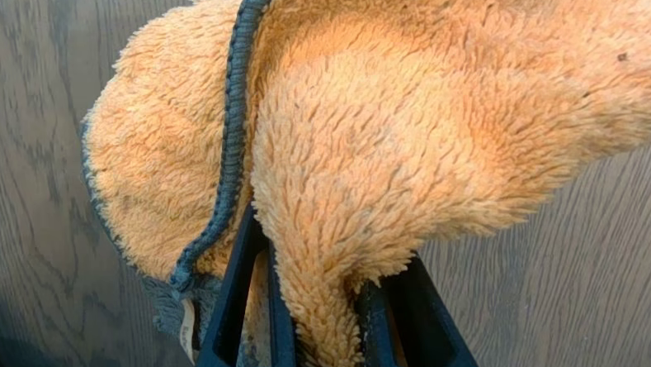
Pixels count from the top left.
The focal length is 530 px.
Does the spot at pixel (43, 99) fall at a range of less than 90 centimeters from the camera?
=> Yes.
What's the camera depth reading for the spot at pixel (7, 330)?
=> Approximately 49.6 centimeters.
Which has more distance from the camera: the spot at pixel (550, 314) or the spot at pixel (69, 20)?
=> The spot at pixel (550, 314).
